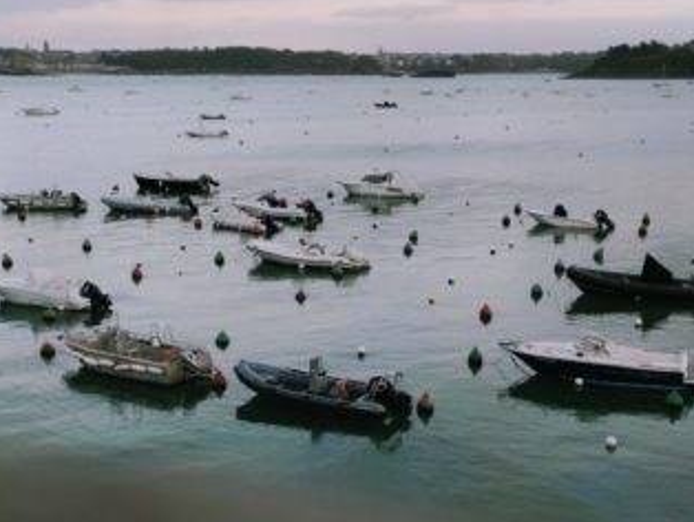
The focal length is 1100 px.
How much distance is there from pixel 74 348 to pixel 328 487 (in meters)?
16.2

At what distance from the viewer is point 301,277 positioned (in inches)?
2598

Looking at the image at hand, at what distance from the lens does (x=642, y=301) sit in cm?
5881

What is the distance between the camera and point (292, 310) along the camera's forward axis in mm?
57557

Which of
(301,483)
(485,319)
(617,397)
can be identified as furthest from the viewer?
(485,319)

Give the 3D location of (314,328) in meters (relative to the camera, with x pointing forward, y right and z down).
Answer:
(53.39, -1.55, 3.29)

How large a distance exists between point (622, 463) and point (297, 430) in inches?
442

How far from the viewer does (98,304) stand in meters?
56.8

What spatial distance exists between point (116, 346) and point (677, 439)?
22.2 m

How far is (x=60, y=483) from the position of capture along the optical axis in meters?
33.8

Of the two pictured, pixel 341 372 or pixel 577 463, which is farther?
pixel 341 372

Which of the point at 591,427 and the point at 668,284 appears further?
the point at 668,284

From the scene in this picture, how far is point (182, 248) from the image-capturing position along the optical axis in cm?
7668

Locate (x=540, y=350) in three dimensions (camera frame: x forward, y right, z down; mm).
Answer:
(43795, 7756, 3597)

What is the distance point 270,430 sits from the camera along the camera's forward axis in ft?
127

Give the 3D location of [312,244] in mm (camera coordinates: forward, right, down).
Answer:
(69077, -2129, -1006)

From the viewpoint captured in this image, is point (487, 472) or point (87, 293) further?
point (87, 293)

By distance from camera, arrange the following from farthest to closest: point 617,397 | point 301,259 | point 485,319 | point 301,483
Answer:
point 301,259 > point 485,319 > point 617,397 > point 301,483

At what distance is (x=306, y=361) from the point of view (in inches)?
1867

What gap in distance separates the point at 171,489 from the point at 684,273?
42.3 meters

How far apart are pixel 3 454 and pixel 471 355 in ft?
63.9

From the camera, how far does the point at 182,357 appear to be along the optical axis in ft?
142

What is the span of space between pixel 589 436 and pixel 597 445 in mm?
937
